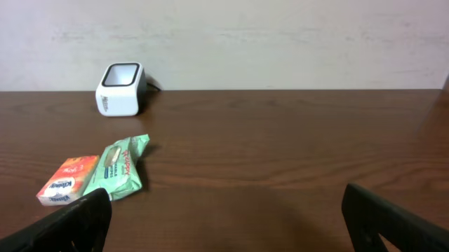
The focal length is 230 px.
Tell me the sideways offset of the orange pack at pixel (63, 190) relative to the end effector.

Left 19.8 cm.

How far forward until the jaws are level with the teal packet at pixel (116, 176)?

16.5 cm.

How much more forward travel do the fingers need to be level with the orange pack at pixel (63, 190)?

14.8 cm.

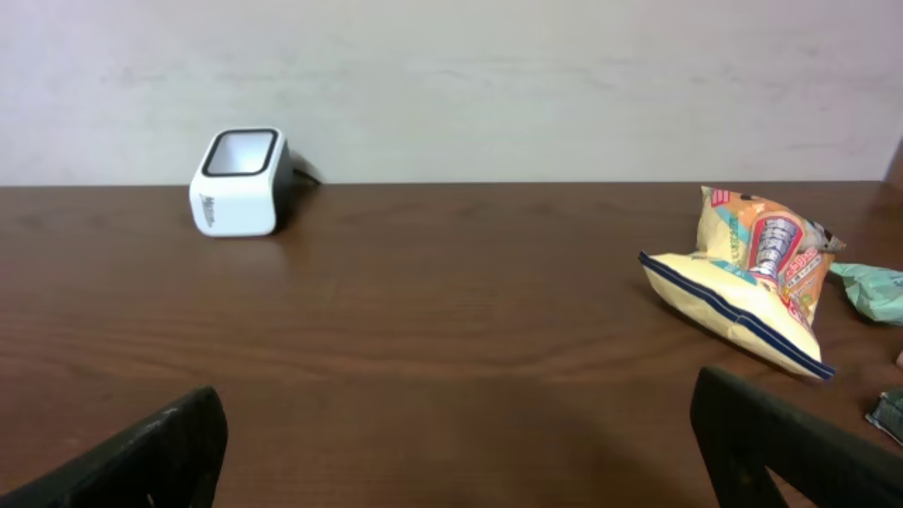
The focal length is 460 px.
Tell me the sideways offset of the snack bag at pixel (744, 284) relative to the end effector.

Right 21.0 cm.

How far forward until the jaws are level with the snack bag at pixel (744, 284)?

21.5 cm.

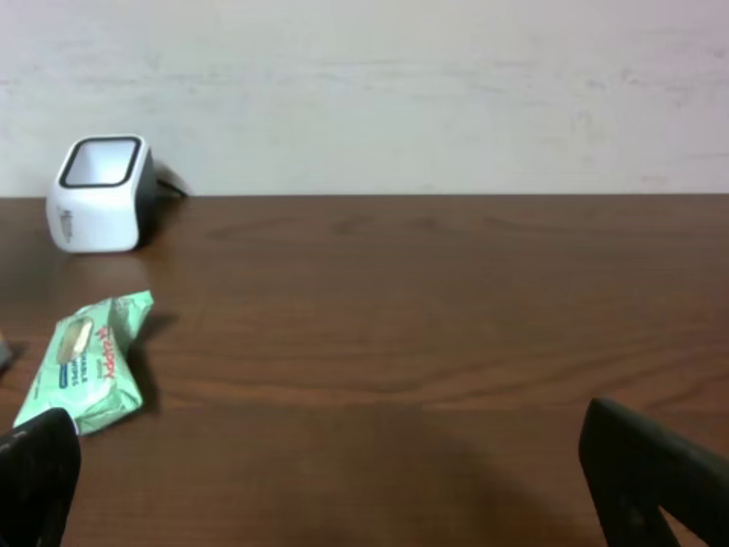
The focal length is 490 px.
Tell me the sideways offset of the teal packet at pixel (84, 385) relative to the end effector.

Left 14.1 cm.

How far forward until the jaws are level with the teal packet at pixel (84, 385)?

16.4 cm.

